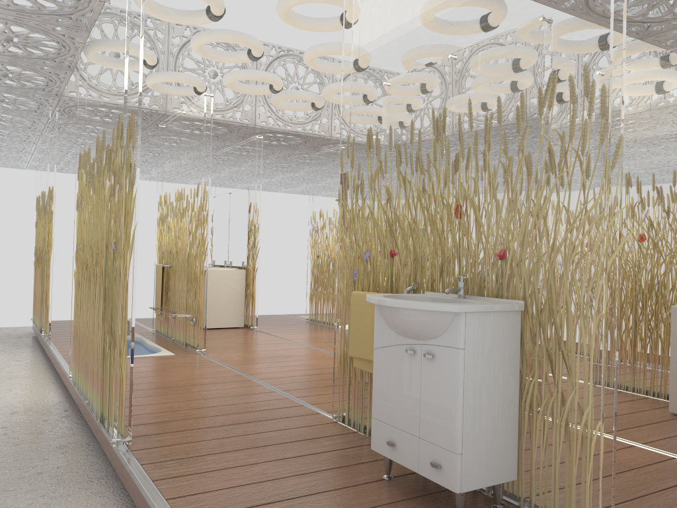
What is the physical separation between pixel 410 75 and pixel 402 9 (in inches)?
14.7

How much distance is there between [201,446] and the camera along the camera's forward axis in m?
3.01

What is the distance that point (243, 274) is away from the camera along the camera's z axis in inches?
315

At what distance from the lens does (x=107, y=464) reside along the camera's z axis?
3.18 metres

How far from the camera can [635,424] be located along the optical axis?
12.0ft

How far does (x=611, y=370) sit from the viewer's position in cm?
206

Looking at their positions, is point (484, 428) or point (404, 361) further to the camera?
point (404, 361)

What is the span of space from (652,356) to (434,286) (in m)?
2.59

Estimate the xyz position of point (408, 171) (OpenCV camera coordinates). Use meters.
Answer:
(0.36, -0.42, 2.97)

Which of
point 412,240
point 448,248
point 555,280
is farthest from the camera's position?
point 412,240

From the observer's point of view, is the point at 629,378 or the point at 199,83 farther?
the point at 199,83

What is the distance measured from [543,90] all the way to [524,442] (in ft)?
4.48

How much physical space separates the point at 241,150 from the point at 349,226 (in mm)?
5263

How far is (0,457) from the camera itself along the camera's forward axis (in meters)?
3.23

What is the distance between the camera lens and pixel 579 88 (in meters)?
2.12

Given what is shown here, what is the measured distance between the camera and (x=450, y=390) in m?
2.21

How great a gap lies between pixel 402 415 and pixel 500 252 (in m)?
0.80

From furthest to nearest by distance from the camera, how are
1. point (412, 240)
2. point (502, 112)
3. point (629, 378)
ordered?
point (629, 378), point (412, 240), point (502, 112)

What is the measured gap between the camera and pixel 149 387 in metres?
4.31

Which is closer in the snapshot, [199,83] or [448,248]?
[448,248]

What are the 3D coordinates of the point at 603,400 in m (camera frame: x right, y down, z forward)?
(0.91, 0.50, 2.02)

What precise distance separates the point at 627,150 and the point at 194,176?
404 centimetres

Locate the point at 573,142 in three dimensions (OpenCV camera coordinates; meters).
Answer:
(0.86, -0.41, 2.14)
